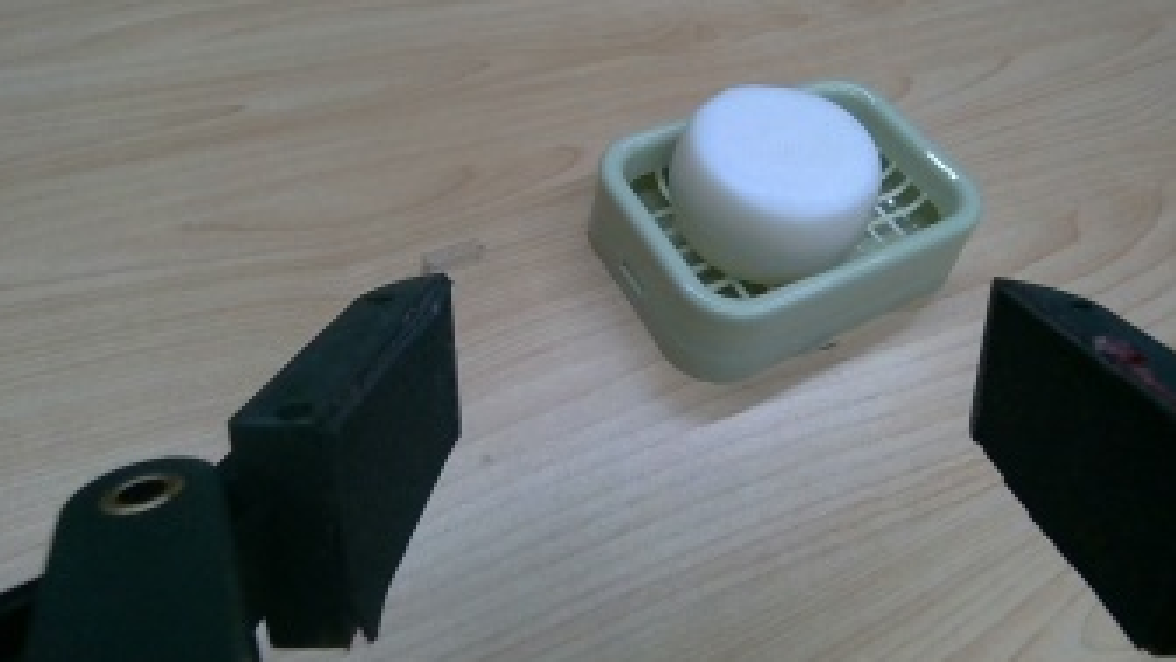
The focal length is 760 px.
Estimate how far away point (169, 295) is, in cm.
23.7
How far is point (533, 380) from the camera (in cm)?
23.6
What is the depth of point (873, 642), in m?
0.201
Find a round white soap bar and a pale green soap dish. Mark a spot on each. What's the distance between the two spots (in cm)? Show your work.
Round white soap bar: pixel (775, 162), depth ≈ 23.3 cm
Pale green soap dish: pixel (729, 323), depth ≈ 22.3 cm
Difference across the image ≈ 5.1 cm
Depth difference = 23.3 - 22.3 = 1.0 cm
Straight-line distance = √(difference across the image² + depth difference²) = √(5.1² + 1.0²) = 5.2 cm
